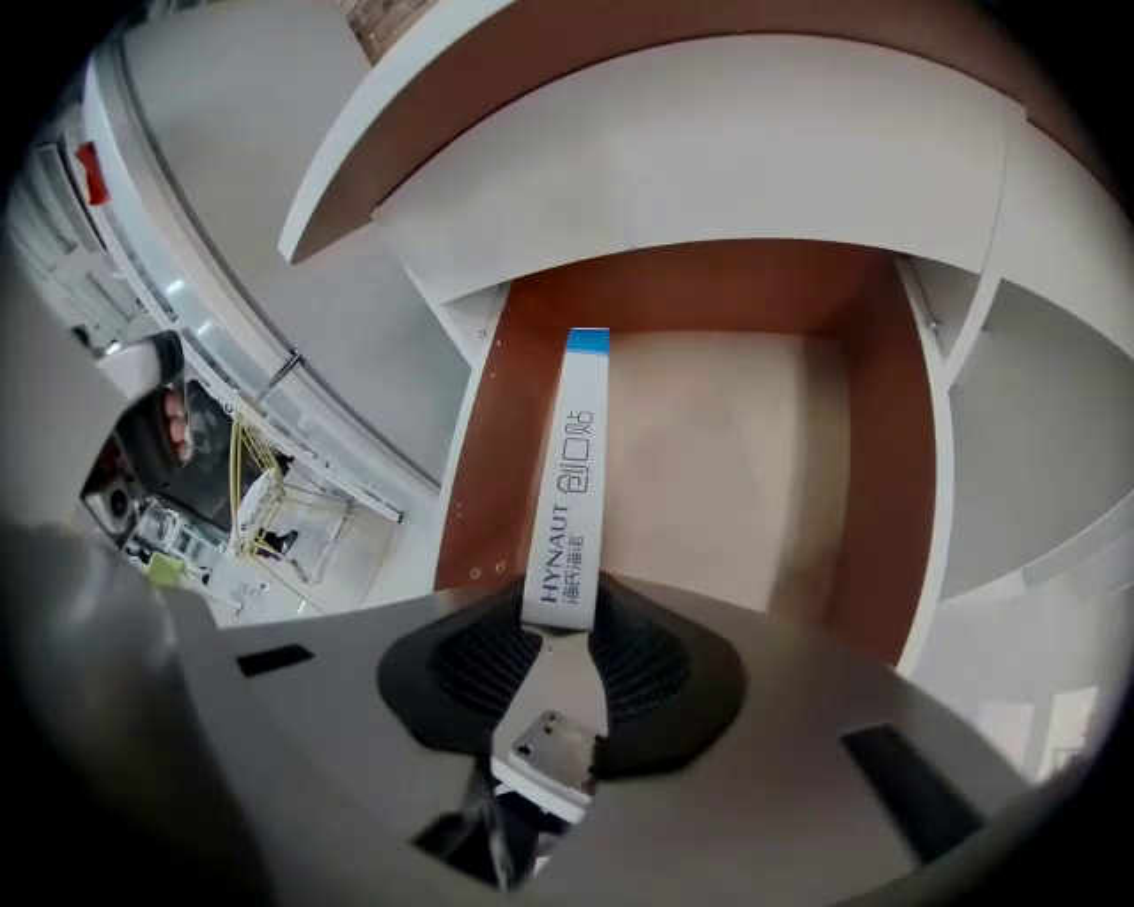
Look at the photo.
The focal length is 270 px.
Looking at the thin white box at [574, 461], how wide is it?
Answer: 0.023 m
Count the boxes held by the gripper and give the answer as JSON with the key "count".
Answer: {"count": 1}
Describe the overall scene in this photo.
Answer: A gripper holds a slim white box with a blue end over an open drawer with reddish-brown sides and a pale bottom. The drawer is part of a white piece of furniture. To the left, a cluttered room is visible, with a yellow-framed object on the floor and part of someone's hand.
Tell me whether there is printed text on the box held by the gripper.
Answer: Yes, there is.
